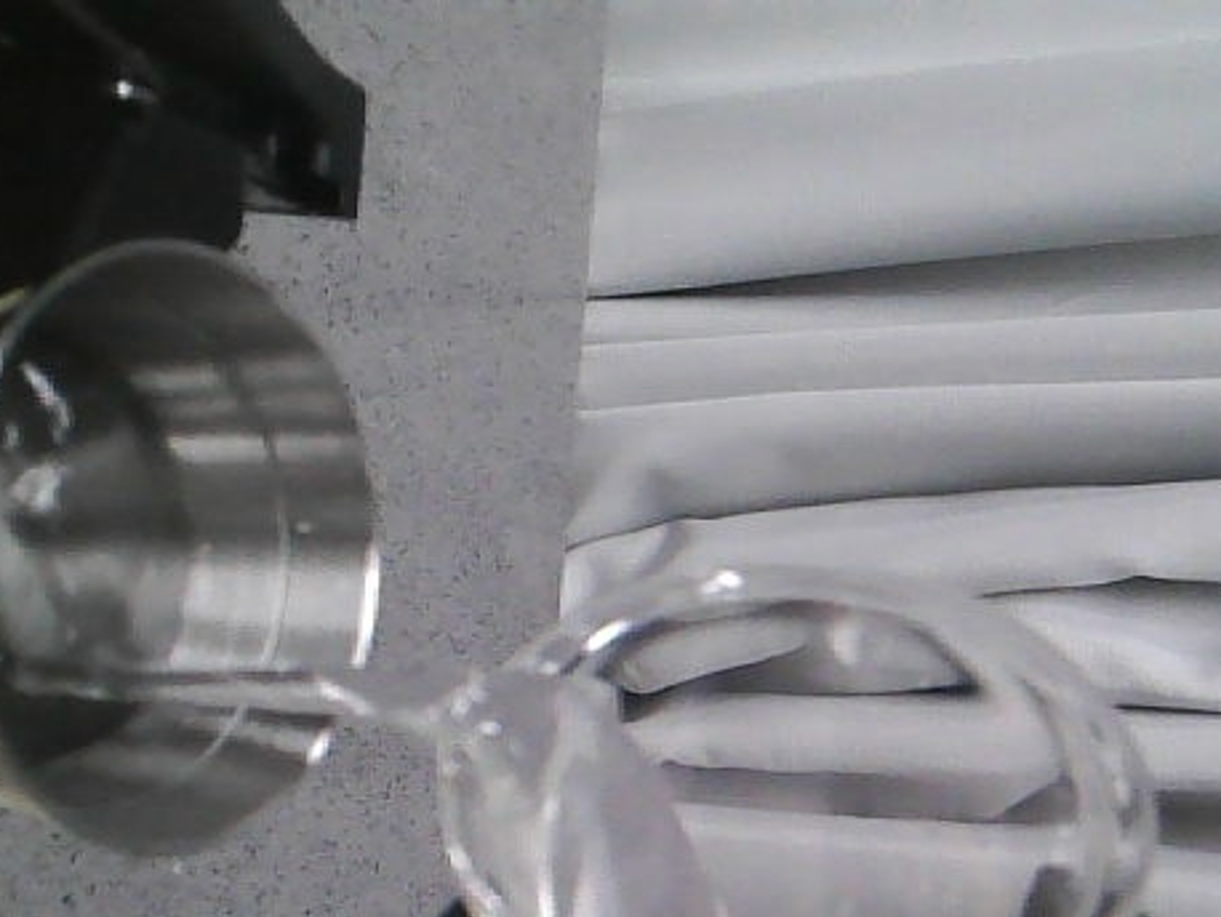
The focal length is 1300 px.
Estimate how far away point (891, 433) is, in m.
0.555
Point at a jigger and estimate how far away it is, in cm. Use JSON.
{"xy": [155, 491], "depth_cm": 11.6}
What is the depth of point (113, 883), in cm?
33.6
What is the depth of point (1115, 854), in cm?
27.1
